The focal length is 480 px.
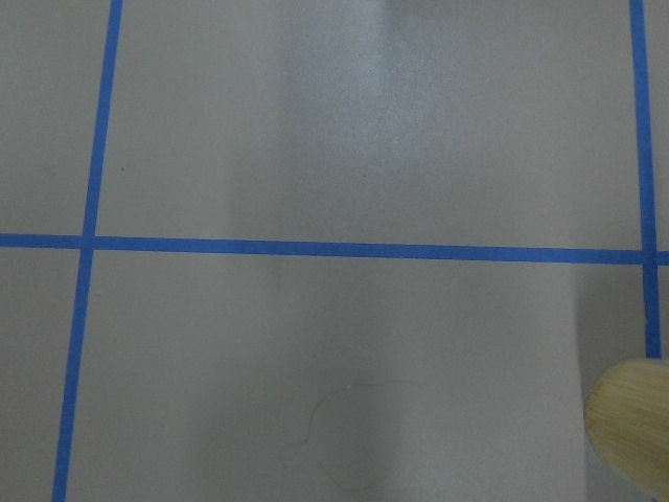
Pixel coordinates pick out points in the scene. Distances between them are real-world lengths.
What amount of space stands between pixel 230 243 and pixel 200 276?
33 millimetres

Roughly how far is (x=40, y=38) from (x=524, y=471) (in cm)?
48.5

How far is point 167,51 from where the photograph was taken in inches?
14.83

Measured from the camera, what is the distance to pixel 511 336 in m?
0.33

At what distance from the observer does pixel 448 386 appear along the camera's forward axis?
1.080ft

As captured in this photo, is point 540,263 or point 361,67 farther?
point 361,67

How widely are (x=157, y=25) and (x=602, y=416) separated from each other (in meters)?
0.42

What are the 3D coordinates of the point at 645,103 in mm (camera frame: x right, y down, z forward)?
(222, -105, 345)

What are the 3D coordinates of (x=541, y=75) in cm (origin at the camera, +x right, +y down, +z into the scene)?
(15.1, -12.7, 35.3)

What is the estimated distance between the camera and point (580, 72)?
351mm

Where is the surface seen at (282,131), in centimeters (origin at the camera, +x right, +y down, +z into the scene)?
(-4.0, -8.8, 36.1)

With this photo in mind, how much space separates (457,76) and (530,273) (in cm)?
15.3

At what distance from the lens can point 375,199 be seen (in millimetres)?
349

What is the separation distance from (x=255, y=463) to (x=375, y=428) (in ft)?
0.28

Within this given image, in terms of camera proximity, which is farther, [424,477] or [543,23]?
[543,23]

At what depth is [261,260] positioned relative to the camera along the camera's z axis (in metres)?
0.35

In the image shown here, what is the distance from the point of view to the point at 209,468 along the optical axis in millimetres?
333

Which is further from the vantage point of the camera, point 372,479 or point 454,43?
point 454,43

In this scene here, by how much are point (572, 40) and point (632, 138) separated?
0.09m

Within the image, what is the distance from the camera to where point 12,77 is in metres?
0.38

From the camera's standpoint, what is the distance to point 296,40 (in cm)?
37.0
